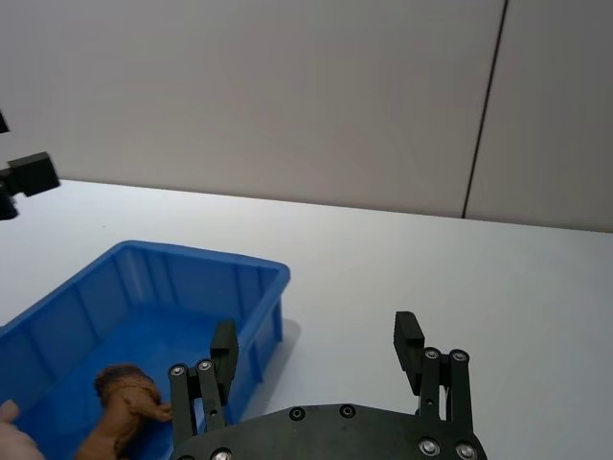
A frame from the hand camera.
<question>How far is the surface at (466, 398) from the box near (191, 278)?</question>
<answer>28.5cm</answer>
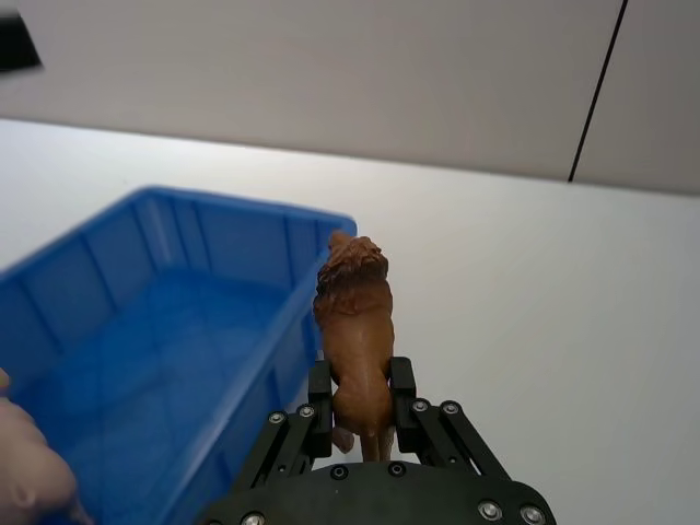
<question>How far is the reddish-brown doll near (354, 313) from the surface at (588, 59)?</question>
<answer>40.4cm</answer>
